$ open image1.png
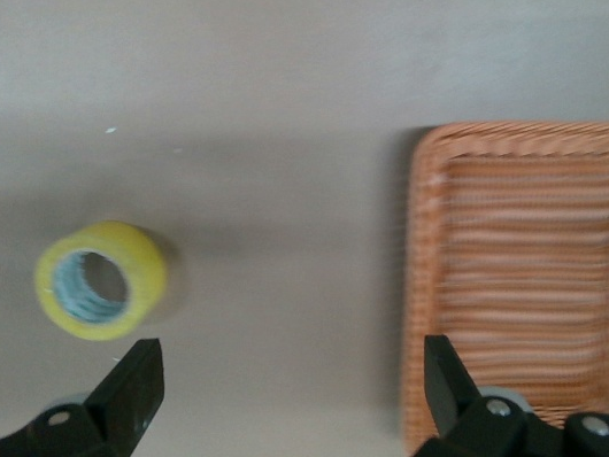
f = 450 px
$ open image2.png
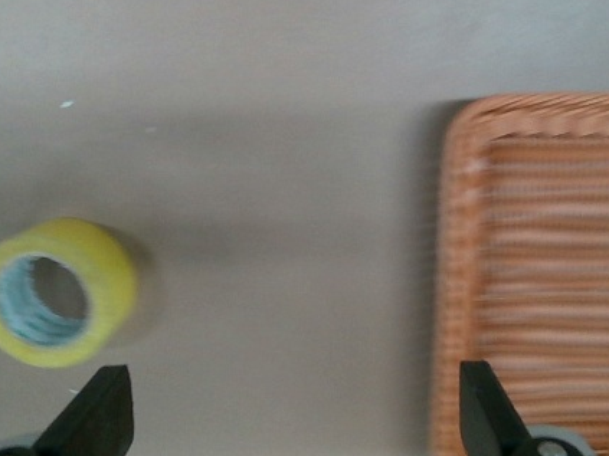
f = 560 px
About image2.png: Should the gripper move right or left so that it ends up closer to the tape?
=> Left.
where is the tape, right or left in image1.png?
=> Left.
